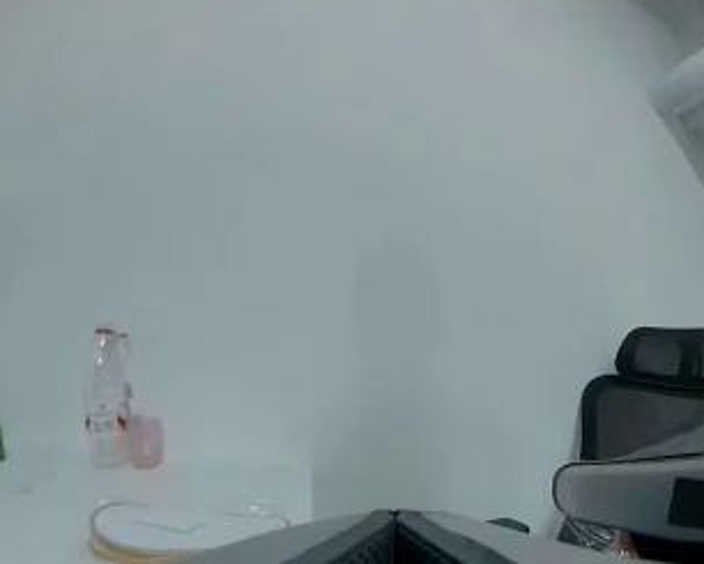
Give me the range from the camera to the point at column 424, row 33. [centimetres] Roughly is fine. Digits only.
90
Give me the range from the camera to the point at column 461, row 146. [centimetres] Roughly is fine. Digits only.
86
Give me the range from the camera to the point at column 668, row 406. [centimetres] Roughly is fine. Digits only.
60
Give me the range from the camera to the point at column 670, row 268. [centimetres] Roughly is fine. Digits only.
91
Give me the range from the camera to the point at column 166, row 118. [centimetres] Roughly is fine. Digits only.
78
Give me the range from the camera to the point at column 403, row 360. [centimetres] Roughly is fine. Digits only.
76
